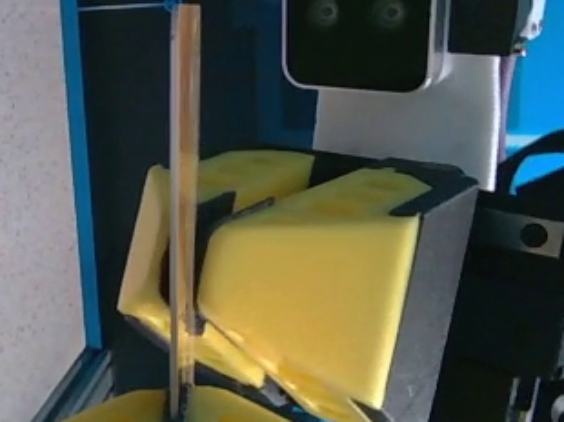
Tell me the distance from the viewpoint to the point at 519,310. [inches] ~6.9in
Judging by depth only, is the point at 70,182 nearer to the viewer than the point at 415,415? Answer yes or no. no
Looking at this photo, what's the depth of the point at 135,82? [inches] ~27.2in
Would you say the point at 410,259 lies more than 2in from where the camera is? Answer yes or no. yes
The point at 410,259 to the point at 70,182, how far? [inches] ~22.0in
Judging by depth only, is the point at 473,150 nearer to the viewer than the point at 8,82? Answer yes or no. yes
